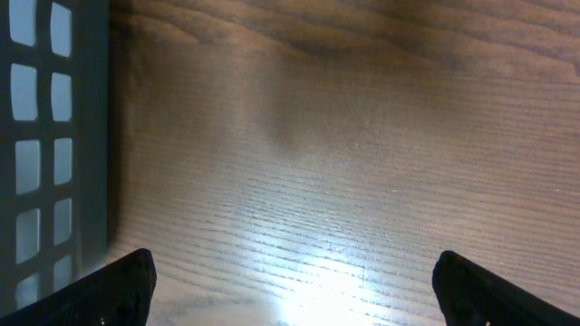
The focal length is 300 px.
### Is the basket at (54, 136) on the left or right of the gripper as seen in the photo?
Left, I think.

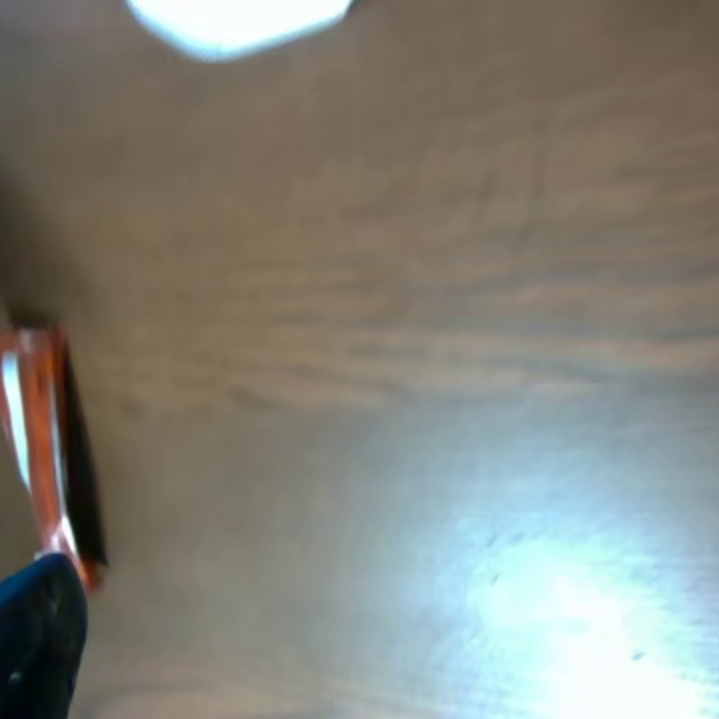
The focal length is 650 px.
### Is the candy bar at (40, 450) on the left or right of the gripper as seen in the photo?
Left, I think.

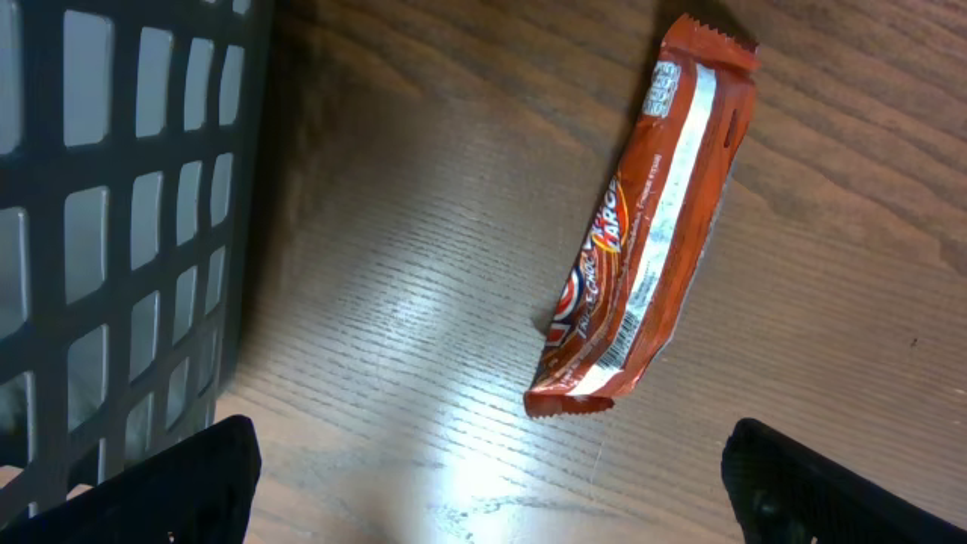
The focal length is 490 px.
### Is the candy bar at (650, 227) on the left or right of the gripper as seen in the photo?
Right, I think.

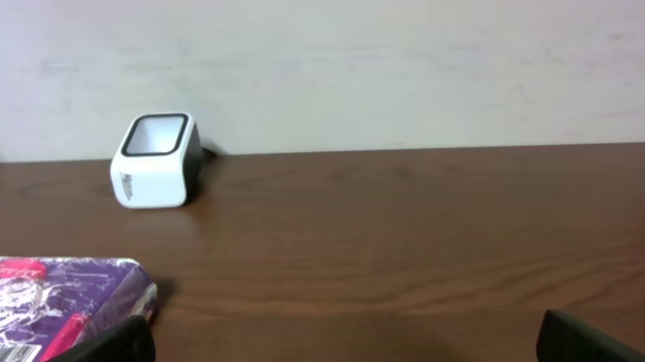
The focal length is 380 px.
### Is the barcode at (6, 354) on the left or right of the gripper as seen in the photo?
Left, I think.

